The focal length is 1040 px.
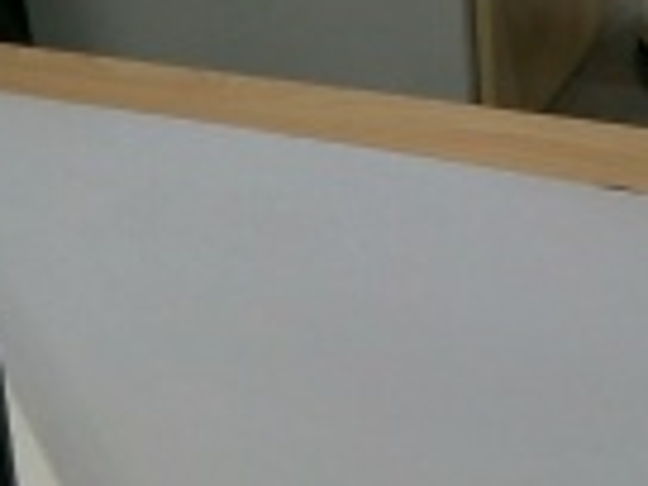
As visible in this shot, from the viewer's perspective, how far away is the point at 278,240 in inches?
16.69

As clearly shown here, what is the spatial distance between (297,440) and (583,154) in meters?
0.238

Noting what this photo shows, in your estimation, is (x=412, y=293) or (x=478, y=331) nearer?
(x=478, y=331)

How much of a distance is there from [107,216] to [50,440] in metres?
0.141

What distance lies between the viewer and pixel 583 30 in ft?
6.554

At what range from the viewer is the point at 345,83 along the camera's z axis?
171.2 cm

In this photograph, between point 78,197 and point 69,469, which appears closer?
point 69,469

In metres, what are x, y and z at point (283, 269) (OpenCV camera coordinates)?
(-0.015, 0.010, 0.405)

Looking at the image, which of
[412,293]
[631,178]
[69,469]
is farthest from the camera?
[631,178]

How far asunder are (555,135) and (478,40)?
3.641 feet

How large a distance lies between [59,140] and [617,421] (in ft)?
1.074

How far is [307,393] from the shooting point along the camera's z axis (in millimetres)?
340

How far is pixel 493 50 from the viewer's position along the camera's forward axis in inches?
63.14

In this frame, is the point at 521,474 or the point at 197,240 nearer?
the point at 521,474

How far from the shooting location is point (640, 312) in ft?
1.160

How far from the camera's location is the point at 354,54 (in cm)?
167.8

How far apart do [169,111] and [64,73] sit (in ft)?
0.350

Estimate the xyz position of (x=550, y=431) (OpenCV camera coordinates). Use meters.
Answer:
(0.069, 0.057, 0.309)

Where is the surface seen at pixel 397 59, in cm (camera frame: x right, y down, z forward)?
(12.1, -28.9, 165.6)

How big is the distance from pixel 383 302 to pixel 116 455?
110 mm

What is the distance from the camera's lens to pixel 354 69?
1.692 metres

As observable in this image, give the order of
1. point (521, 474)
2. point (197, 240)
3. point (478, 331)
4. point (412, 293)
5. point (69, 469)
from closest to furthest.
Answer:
1. point (521, 474)
2. point (69, 469)
3. point (478, 331)
4. point (412, 293)
5. point (197, 240)

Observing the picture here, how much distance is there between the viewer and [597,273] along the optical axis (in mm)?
377
